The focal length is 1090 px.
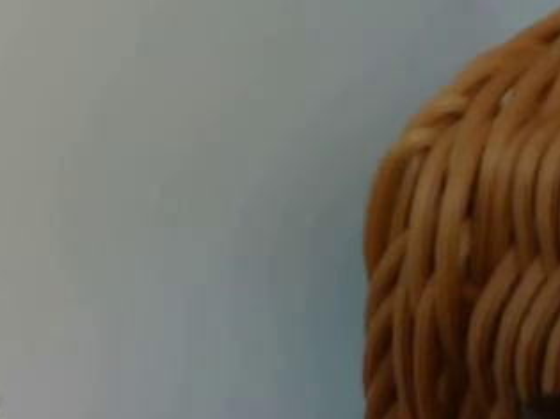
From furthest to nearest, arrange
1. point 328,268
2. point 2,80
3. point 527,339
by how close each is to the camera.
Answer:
point 328,268, point 2,80, point 527,339

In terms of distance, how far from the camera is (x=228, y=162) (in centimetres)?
31.1

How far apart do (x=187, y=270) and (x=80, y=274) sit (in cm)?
3.8

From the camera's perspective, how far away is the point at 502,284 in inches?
4.87

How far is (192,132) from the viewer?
298 mm

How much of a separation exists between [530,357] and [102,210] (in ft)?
0.584

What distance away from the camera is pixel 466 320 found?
0.130m

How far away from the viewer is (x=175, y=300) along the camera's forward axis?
1.004ft

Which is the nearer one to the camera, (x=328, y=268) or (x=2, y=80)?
(x=2, y=80)

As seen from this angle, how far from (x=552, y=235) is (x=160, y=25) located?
0.595 ft

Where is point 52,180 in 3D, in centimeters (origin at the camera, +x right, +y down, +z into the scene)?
(-5.6, -0.7, 26.5)

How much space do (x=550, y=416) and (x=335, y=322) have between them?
10.10 inches

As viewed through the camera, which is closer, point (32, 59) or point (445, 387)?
point (445, 387)

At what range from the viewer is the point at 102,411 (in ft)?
0.962

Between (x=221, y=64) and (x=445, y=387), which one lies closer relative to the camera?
(x=445, y=387)

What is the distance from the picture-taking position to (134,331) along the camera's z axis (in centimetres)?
29.6

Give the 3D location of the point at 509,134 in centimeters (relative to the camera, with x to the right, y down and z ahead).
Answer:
(2.7, -0.9, 12.7)

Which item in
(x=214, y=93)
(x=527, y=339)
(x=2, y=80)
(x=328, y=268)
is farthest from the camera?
(x=328, y=268)

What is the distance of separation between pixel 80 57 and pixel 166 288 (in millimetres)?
72

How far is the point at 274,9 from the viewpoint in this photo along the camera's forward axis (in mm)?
313

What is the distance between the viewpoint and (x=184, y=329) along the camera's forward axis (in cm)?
31.1

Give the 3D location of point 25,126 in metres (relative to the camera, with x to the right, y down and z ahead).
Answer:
(-0.060, -0.020, 0.256)

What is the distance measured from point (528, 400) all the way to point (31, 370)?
0.178m
